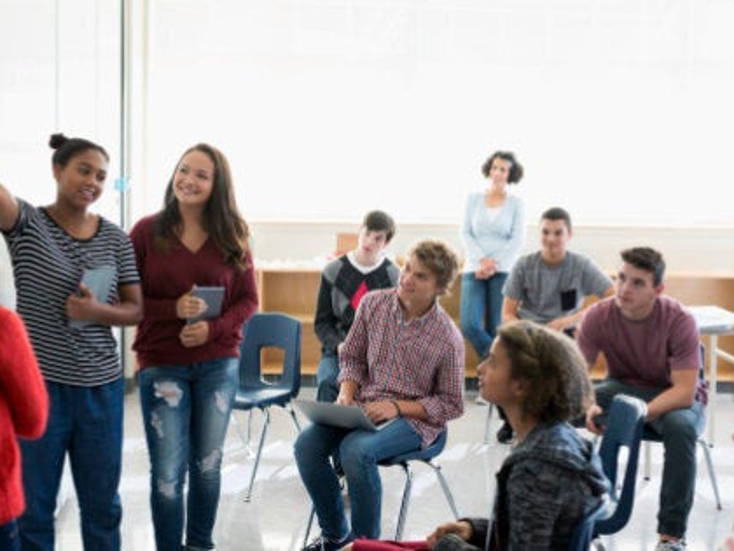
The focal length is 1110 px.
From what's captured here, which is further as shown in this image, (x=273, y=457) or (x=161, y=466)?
(x=273, y=457)

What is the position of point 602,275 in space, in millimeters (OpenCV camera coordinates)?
(1161, 0, 5508)

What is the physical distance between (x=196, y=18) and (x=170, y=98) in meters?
0.59

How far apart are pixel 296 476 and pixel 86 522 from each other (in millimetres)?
2060

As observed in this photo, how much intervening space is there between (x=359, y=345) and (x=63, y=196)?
1.32 m

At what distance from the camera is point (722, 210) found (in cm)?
798

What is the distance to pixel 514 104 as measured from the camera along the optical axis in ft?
25.9

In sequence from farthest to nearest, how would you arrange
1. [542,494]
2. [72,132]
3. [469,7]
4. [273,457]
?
1. [469,7]
2. [273,457]
3. [72,132]
4. [542,494]

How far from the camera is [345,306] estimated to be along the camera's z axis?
190 inches

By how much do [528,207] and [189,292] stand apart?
189 inches

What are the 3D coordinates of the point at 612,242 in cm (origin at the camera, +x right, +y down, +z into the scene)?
(170, -23, 774)

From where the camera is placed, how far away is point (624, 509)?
331 centimetres

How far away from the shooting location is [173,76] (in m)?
7.67

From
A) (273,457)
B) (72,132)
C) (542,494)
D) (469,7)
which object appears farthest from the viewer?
(469,7)

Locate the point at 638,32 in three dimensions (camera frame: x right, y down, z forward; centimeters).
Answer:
(193, -172, 791)

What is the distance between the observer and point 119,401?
308 centimetres

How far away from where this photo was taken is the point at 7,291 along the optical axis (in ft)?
11.6

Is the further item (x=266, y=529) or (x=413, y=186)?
(x=413, y=186)

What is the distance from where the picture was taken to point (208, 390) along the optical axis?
344cm

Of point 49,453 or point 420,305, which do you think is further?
point 420,305

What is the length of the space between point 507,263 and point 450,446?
1406 mm

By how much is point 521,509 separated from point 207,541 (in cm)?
156

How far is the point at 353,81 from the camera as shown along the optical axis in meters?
7.83
